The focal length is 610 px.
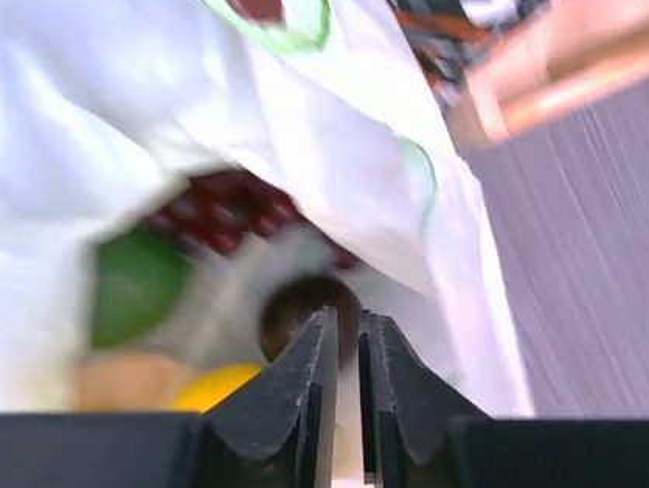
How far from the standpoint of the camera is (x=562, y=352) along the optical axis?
18.13 inches

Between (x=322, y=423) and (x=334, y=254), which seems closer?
(x=322, y=423)

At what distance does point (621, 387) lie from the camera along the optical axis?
480 millimetres

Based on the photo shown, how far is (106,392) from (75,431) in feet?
1.165

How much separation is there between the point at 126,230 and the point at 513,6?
0.211 metres

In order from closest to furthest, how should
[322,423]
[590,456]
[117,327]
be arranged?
1. [590,456]
2. [322,423]
3. [117,327]

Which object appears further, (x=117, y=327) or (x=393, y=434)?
(x=117, y=327)

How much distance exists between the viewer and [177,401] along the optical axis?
1.217 feet

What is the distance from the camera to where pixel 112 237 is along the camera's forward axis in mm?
309

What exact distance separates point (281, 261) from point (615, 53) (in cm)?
25.5

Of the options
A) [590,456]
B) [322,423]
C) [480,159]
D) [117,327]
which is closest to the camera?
[590,456]

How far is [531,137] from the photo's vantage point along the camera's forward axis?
442mm

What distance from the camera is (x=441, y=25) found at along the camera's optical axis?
23.6 cm

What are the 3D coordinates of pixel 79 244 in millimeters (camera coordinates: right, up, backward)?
(-113, 0, -290)

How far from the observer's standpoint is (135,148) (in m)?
0.282

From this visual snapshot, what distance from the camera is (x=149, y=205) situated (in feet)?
1.049

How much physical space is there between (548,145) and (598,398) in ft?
0.679

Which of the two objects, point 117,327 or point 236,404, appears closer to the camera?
point 236,404

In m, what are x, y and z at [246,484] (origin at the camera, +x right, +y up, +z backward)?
(-0.006, -0.018, -0.047)

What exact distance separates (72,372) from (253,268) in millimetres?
120

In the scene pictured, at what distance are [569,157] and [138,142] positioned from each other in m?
0.320

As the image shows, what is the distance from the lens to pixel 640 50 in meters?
0.371

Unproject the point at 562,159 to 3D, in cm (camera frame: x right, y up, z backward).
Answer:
(18.1, 6.4, -45.1)
